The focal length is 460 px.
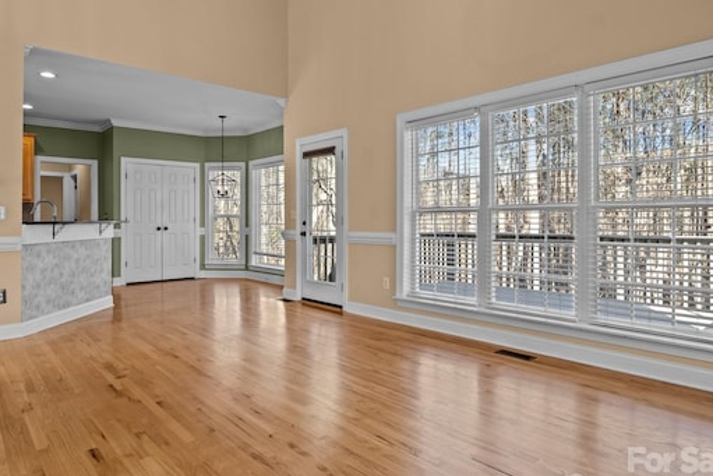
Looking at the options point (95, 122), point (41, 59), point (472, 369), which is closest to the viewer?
point (472, 369)

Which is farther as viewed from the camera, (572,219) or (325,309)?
(325,309)

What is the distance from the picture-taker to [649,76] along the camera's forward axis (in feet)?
10.8

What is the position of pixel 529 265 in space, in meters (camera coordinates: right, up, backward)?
(1.44, -0.23, -3.99)

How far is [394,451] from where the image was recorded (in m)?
2.18

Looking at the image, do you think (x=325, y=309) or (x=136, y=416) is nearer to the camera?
(x=136, y=416)

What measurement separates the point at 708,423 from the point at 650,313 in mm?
902

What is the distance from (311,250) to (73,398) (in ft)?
11.9

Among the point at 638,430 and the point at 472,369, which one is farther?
the point at 472,369

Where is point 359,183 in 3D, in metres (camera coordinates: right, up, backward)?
(0.02, 0.63, -5.33)

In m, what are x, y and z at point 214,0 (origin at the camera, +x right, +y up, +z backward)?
(-1.73, 2.87, -5.42)

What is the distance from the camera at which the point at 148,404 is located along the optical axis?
2649mm

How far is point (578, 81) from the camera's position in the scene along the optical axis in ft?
11.8

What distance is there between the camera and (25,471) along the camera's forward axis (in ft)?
6.24

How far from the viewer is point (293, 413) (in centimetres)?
257

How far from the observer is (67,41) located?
4.29 m

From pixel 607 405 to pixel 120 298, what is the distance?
591cm

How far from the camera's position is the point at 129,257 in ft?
24.9

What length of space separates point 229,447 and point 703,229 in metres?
3.19

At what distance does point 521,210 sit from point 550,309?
842 millimetres

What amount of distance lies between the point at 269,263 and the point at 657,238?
604cm

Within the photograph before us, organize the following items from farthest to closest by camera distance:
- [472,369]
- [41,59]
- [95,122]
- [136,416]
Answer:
[95,122] → [41,59] → [472,369] → [136,416]

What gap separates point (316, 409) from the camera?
2.64 meters
